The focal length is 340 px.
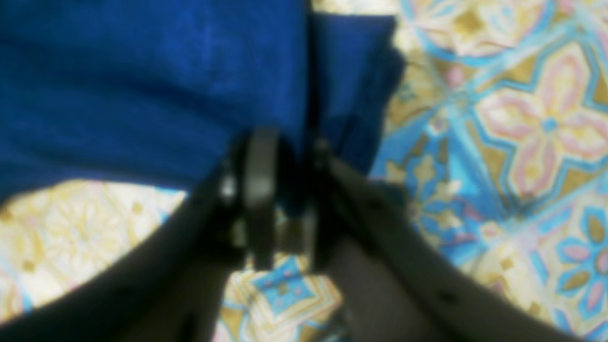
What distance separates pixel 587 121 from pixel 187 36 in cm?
22.8

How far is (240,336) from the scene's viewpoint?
20.3 cm

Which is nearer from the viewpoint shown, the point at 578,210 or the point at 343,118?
the point at 343,118

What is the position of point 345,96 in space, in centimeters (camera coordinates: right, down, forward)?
(2.0, -3.7, 17.0)

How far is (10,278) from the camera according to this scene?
19.0 cm

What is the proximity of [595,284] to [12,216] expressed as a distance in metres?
0.35

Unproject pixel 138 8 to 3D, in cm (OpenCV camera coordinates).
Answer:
(-8.3, -8.1, 16.3)

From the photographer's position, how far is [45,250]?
190 mm

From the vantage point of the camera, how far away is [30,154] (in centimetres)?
16.1

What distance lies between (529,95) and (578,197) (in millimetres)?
67

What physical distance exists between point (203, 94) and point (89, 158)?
66 mm

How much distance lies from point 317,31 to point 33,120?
0.485 feet

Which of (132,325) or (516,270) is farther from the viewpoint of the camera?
(516,270)

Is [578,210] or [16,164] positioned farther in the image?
[578,210]

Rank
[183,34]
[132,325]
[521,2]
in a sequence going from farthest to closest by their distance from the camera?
1. [521,2]
2. [183,34]
3. [132,325]

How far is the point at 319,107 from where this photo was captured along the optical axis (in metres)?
0.17

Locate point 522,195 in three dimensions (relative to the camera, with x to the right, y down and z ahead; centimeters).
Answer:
(12.8, 1.4, 20.6)

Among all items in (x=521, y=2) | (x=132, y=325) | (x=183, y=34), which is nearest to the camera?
(x=132, y=325)

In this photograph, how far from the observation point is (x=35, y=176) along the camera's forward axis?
0.17 meters

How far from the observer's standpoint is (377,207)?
0.267 feet

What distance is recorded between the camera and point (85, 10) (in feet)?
0.53

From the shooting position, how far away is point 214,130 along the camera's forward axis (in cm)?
16.9

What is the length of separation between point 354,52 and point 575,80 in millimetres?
134
